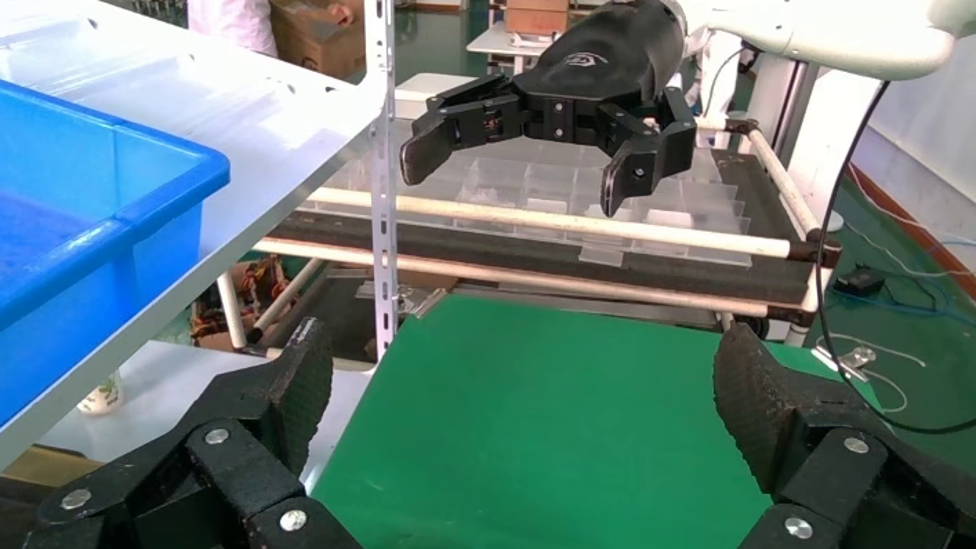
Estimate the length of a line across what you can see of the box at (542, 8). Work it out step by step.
Real span ≈ 32.6 cm
Endpoints: (507, 7), (568, 10)
Span in pixels = √((568 - 507)² + (10 - 7)²) = 61 px
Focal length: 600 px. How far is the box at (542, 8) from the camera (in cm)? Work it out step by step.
Distance from the camera = focal length × real span / span in pixels = 600 × 32.6 / 61 = 320.7 cm
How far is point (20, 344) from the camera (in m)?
0.23
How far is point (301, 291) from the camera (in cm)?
143.3
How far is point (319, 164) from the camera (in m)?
0.48
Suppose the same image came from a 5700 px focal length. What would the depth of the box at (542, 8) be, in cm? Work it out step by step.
Distance from the camera = focal length × real span / span in pixels = 5700 × 32.6 / 61 = 3046.2 cm
